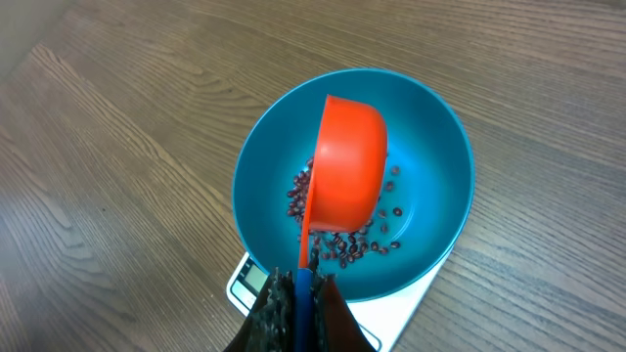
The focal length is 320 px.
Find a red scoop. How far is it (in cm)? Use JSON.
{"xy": [347, 176], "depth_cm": 12.7}
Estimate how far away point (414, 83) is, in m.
0.219
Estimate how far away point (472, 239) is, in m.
0.267
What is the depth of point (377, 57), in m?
0.366
